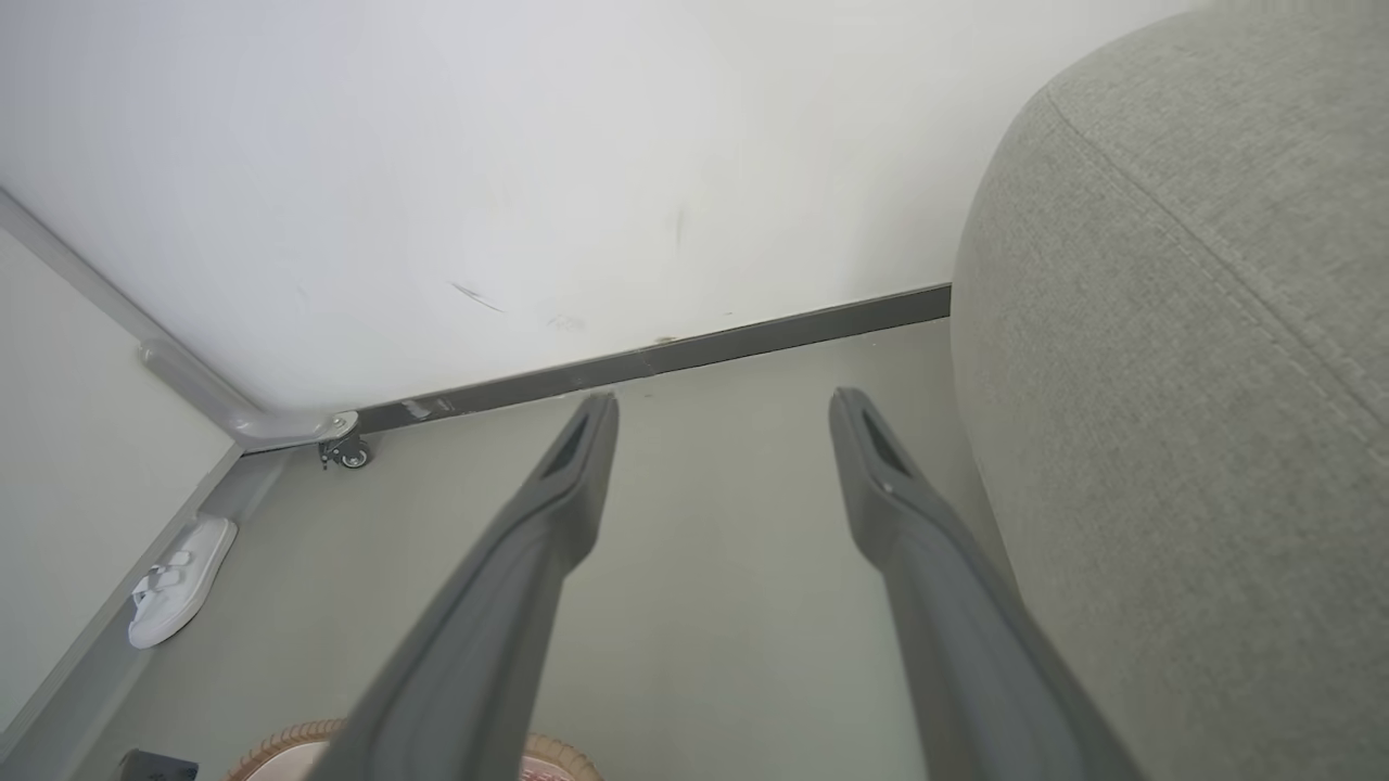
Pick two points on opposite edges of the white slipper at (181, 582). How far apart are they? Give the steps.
Physical size: about 7.2 cm
Edge pixels: (159, 563), (203, 601)
Size in the image = sqrt((203 - 159)^2 + (601 - 563)^2) = 58 px
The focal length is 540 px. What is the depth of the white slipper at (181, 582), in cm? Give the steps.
Distance = focal length * physical size / size in the image = 540 * 7.2 / 58 = 67.0 cm
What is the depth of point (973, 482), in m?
0.471
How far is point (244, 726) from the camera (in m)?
0.533
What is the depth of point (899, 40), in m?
0.421
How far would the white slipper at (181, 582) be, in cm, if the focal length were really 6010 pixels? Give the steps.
Distance = focal length * physical size / size in the image = 6010 * 7.2 / 58 = 746.1 cm
